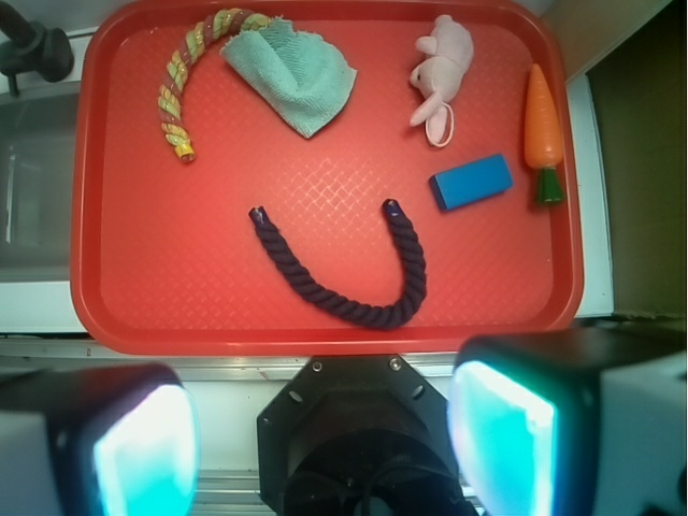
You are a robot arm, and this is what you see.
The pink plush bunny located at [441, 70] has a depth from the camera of 27 cm.
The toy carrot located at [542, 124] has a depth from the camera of 28 cm.
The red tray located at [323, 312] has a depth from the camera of 28 cm.
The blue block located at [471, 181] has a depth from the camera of 28 cm.
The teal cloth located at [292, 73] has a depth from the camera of 28 cm.
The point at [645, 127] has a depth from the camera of 26 cm.
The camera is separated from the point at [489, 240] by 29 cm.
